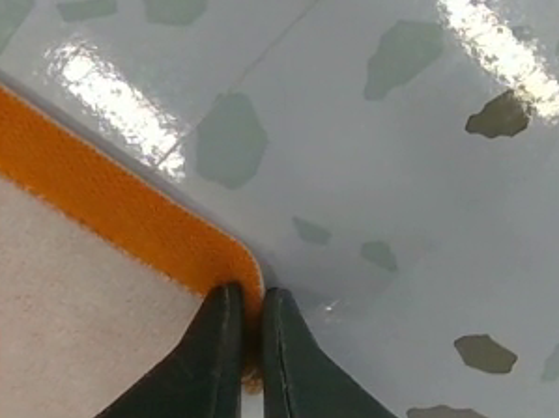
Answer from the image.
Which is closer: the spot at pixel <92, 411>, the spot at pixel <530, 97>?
the spot at pixel <530, 97>
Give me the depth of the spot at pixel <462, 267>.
about 148 mm
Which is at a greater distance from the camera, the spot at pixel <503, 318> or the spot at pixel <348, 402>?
the spot at pixel <503, 318>
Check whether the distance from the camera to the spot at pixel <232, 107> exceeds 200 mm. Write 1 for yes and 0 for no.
0
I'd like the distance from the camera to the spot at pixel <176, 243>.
about 146 mm
